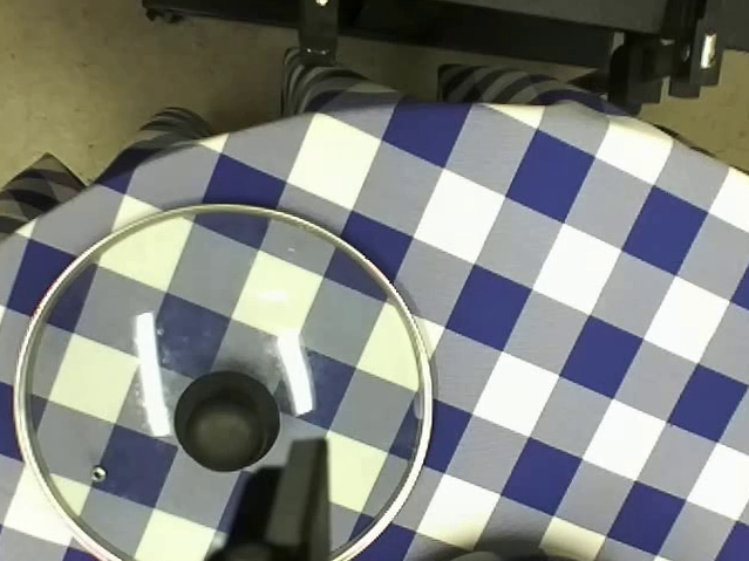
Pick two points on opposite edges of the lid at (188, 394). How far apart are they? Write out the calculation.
True span ≈ 24.7 cm
Edge pixels: (15, 412), (428, 371)
Apparent span = sqrt((428 - 15)^2 + (412 - 371)^2) = 415 px
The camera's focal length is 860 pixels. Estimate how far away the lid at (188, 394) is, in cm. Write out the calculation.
Depth = focal length * true span / apparent span = 860 * 24.7 / 415 = 51.2 cm
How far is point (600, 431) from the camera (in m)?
0.557
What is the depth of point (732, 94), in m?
1.289
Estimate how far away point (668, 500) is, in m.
0.575
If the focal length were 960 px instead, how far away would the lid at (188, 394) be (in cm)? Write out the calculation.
Depth = focal length * true span / apparent span = 960 * 24.7 / 415 = 57.1 cm
